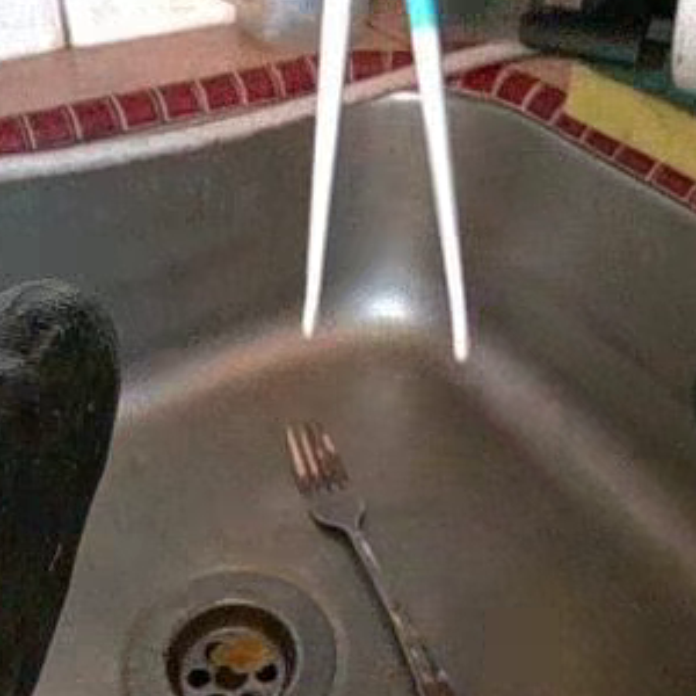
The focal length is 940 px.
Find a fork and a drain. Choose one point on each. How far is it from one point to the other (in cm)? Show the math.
Fork: pixel (332, 504), depth ≈ 42.4 cm
Drain: pixel (230, 657), depth ≈ 36.8 cm
Difference across the image ≈ 6.1 cm
Depth difference = 42.4 - 36.8 = 5.6 cm
Distance = sqrt(difference across the image^2 + depth difference^2) = sqrt(6.1^2 + 5.6^2) = 8.3 cm
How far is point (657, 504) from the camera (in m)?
0.40
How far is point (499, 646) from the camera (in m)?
0.37
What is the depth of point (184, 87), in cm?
41.8
